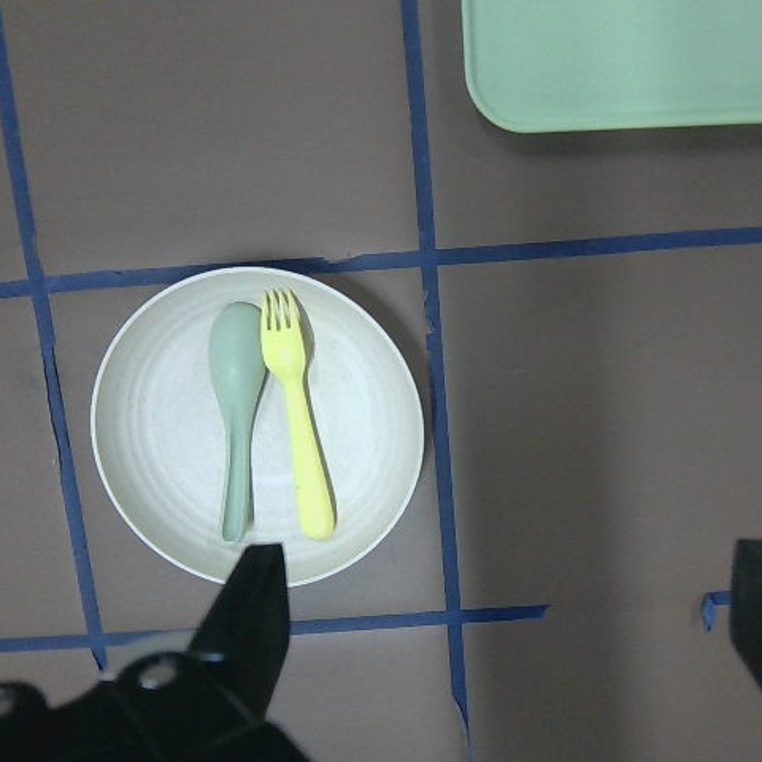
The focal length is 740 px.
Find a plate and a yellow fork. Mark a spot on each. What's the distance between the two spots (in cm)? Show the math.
Plate: pixel (157, 421), depth ≈ 46.1 cm
Yellow fork: pixel (284, 353), depth ≈ 43.4 cm
Offset across the image ≈ 9.5 cm
Depth offset = 46.1 − 43.4 = 2.7 cm
Total distance = √(offset across the image² + depth offset²) = √(9.5² + 2.7²) = 9.9 cm
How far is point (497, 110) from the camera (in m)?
0.429
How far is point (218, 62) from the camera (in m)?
0.425
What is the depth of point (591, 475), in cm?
47.4
